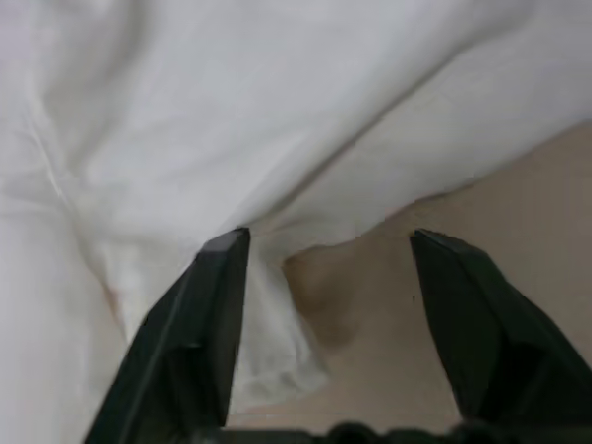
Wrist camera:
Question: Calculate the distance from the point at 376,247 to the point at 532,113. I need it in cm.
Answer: roughly 5.6 centimetres

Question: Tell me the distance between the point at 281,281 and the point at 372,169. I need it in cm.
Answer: Around 4.4 centimetres.

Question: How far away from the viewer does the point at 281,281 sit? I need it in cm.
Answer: 11.4 centimetres or so.

